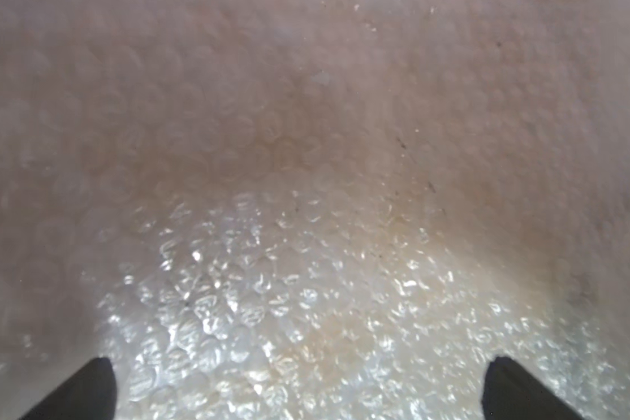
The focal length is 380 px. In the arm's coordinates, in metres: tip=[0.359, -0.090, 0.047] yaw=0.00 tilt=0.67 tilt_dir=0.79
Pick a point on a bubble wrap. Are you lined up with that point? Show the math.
Bubble wrap: at (277, 286)
Going straight down, the gripper lands at: (243, 323)
Error right in the image ≈ 0.012 m
Error up in the image ≈ 0.010 m
Image right, in the arm's axes = (cos(yaw), sin(yaw)) = (cos(0.00), sin(0.00)) = (1.000, 0.000)
Image up, in the arm's axes = (-sin(yaw), cos(yaw)) = (0.000, 1.000)
Move = error right × image right + error up × image up = 0.012 × (1.000, 0.000) + 0.010 × (0.000, 1.000) = (0.012, 0.010) m
Target = tip + move = (0.359, -0.090) + (0.012, 0.010) = (0.371, -0.080) m
Length of the move = √(0.012² + 0.010²) = 0.016 m
Lined up (within 0.02 m)? 0.016 < 0.02, so yes
